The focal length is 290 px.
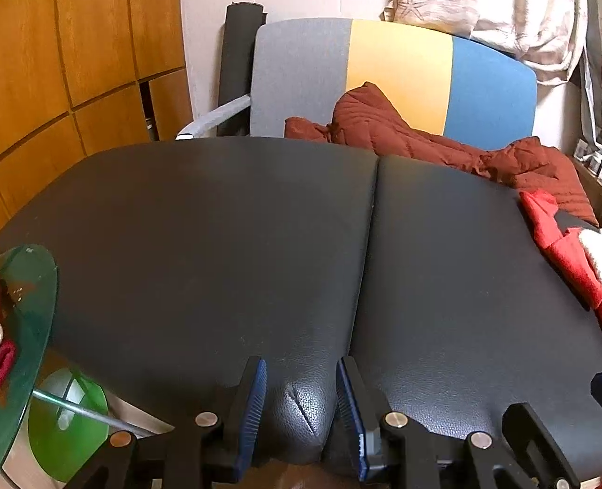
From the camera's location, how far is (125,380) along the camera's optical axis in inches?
8.37

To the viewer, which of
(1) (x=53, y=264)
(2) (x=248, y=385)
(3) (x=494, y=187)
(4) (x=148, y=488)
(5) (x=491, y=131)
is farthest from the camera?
(5) (x=491, y=131)

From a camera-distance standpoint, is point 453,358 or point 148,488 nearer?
point 148,488

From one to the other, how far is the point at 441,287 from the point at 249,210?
264 mm

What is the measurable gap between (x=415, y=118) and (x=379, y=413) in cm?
108.3

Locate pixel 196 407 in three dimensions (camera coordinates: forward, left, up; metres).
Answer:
(0.192, 0.085, -0.127)

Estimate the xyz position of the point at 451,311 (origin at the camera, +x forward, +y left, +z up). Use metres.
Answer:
(0.262, -0.155, -0.064)

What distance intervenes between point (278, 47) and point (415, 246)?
1028 millimetres

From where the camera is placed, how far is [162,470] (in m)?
0.06

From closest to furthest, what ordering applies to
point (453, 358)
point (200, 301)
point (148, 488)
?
1. point (148, 488)
2. point (453, 358)
3. point (200, 301)

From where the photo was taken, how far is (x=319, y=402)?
196 millimetres

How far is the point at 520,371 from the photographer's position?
201 millimetres

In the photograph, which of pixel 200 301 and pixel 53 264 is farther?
pixel 53 264

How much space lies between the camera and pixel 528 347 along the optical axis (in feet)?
0.72

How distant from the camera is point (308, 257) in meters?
0.32

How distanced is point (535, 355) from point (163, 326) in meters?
0.39

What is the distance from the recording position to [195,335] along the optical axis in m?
0.24

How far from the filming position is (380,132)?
0.73 metres

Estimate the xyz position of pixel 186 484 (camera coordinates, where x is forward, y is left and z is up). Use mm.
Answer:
(44, 27, -53)

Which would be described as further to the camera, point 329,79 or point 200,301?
point 329,79

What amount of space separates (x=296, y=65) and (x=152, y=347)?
1088 millimetres

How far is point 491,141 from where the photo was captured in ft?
2.87

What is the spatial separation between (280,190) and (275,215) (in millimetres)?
66
